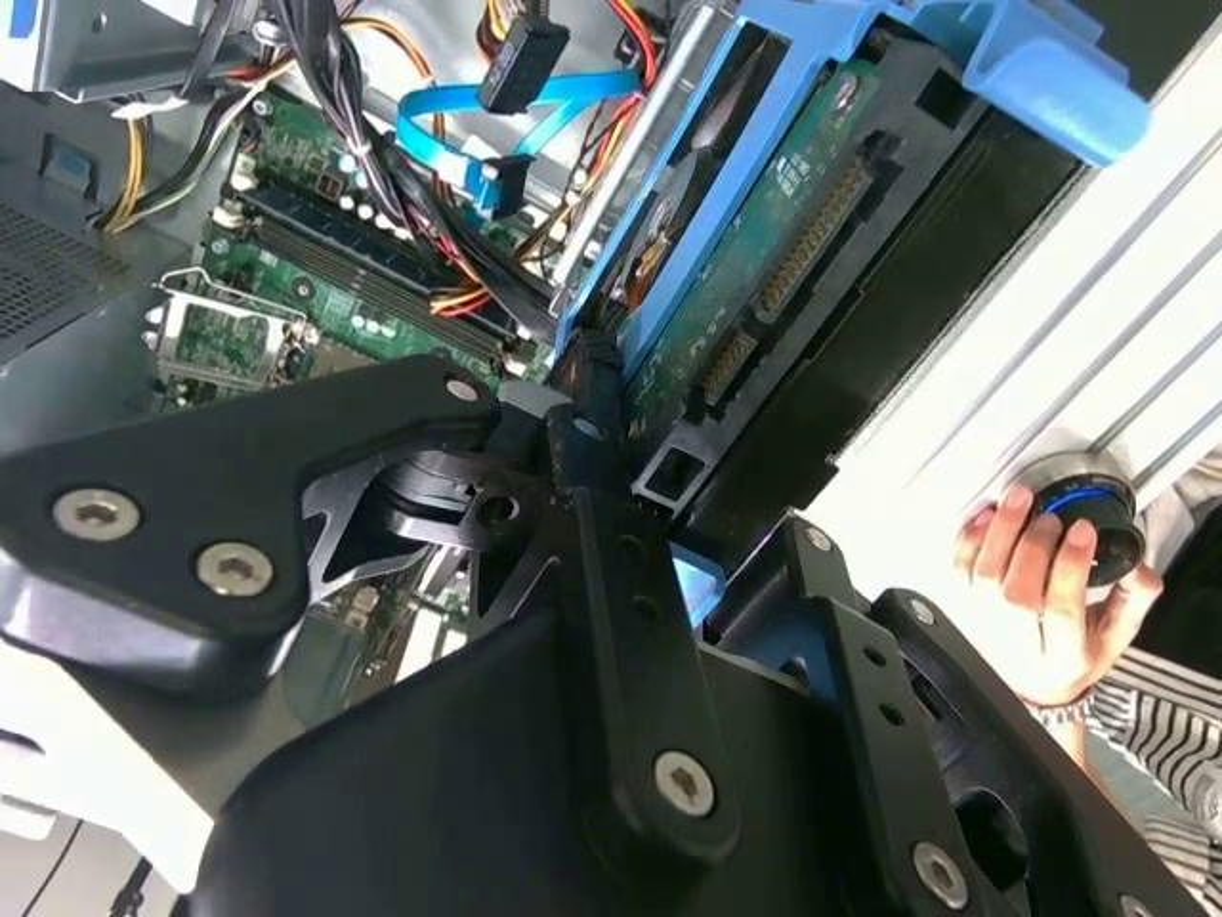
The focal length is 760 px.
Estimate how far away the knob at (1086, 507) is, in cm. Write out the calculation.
Real size ≈ 7.3 cm
Endpoints: (1053, 458), (1129, 570)
Size in pixels = √((1129 - 1053)² + (570 - 458)²) = 135 px
Depth = focal length × real size / size in pixels = 760 × 7.3 / 135 = 41.1 cm
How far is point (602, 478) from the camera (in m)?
0.110
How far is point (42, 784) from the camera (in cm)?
6.8
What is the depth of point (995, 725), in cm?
9.8
